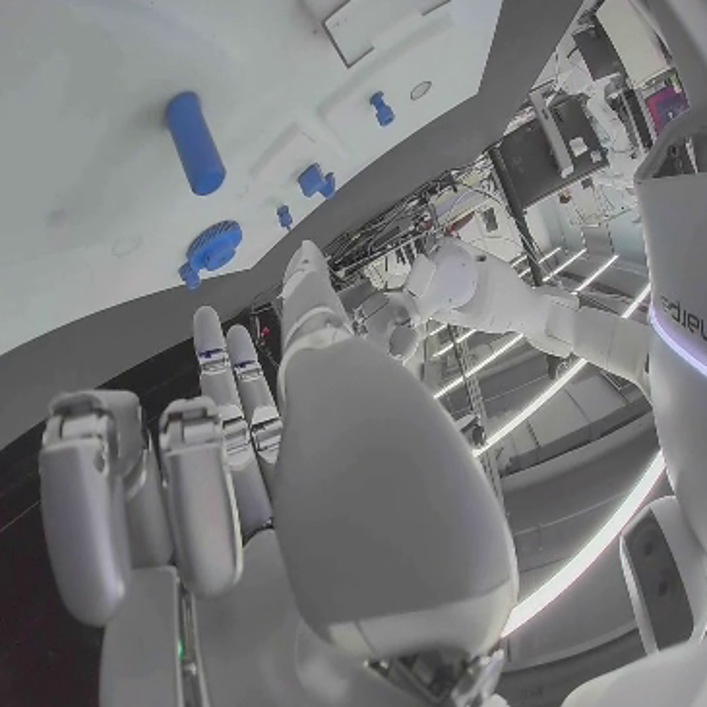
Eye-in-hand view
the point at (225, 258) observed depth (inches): 9.9
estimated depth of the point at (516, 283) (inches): 17.0
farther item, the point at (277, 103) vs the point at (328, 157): point at (328, 157)
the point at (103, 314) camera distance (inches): 7.7
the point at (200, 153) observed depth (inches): 3.3
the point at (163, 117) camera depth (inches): 3.4
